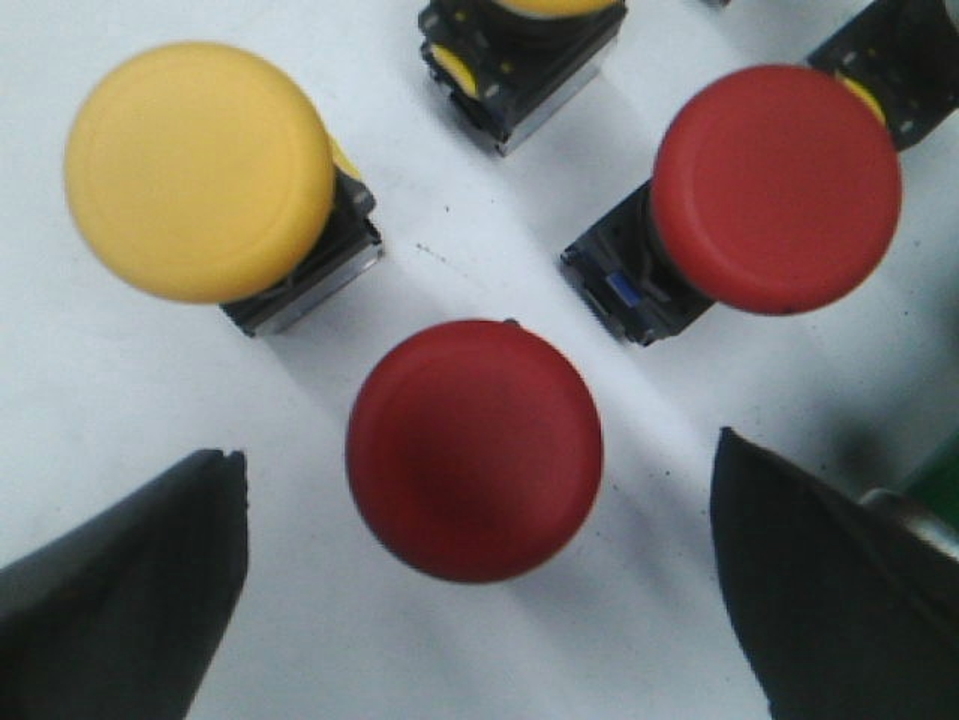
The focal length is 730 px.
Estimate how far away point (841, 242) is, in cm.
11.1
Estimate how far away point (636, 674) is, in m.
0.18
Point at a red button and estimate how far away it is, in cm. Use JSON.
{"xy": [474, 441], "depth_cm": 10.7}
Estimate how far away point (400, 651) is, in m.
0.18
